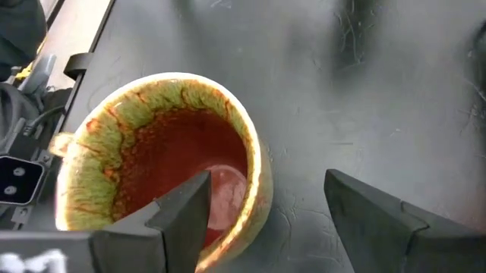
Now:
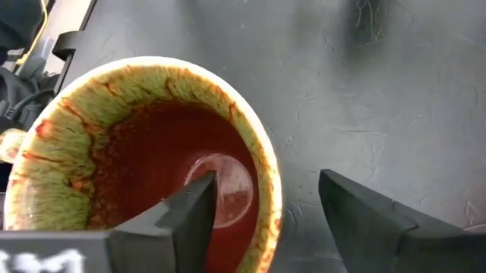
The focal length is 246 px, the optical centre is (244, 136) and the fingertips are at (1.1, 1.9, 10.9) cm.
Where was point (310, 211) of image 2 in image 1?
[303, 215]
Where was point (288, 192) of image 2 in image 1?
[283, 199]
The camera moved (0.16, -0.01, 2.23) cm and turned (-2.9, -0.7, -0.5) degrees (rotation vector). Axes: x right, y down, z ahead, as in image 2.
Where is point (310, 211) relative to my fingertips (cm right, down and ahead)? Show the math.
Match in image 1: (303, 215)
Lens distortion: small
Without the rotation = (303, 215) rotated by (2.9, 0.7, 0.5) degrees = (305, 202)
Parallax in y = 202 - 211 = -9 px, too small to triangulate
Depth by eye ≈ 17.9 cm
Right of the camera = (x - centre x) × depth / focal length = (310 - 244) × 17.9 / 246 = 4.8 cm
Down from the camera = (y - centre y) × depth / focal length = (211 - 136) × 17.9 / 246 = 5.5 cm
From the fingertips = (right, down, depth) - fingertips = (4.8, 5.5, 17.9) - (1.1, 1.9, 10.9) = (3.7, 3.6, 7.0) cm
Between the fingers? no
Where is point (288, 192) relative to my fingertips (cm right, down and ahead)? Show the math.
Match in image 1: (283, 199)
Lens distortion: small
Without the rotation = (283, 199) rotated by (2.9, 0.7, 0.5) degrees = (285, 186)
Parallax in y = 186 - 192 = -6 px, too small to triangulate
Depth by eye ≈ 18.8 cm
Right of the camera = (x - centre x) × depth / focal length = (288 - 244) × 18.8 / 246 = 3.4 cm
Down from the camera = (y - centre y) × depth / focal length = (192 - 136) × 18.8 / 246 = 4.3 cm
From the fingertips = (right, down, depth) - fingertips = (3.4, 4.3, 18.8) - (1.1, 1.9, 10.9) = (2.3, 2.4, 7.9) cm
Between the fingers? no
